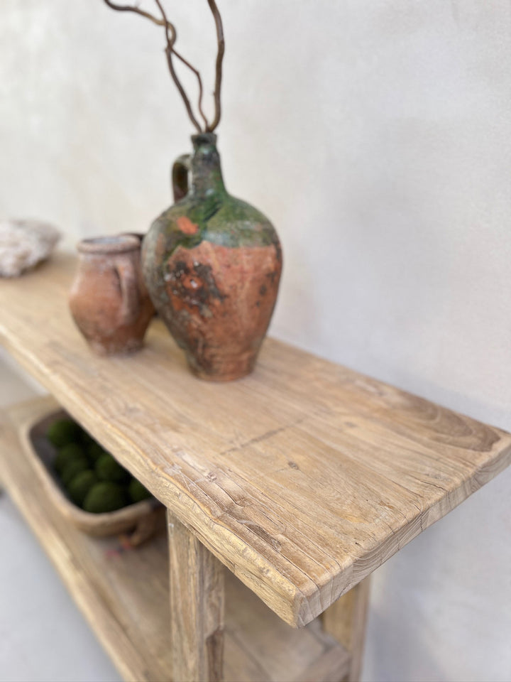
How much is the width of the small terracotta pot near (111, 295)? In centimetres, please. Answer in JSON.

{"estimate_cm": 12.2}

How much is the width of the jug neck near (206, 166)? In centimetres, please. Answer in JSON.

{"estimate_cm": 4.0}

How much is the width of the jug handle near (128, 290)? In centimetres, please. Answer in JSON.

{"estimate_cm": 2.9}

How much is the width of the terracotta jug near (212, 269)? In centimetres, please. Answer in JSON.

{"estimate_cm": 19.2}

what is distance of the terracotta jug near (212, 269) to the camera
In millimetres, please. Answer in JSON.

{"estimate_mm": 910}

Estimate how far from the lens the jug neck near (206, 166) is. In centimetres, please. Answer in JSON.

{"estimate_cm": 94.3}

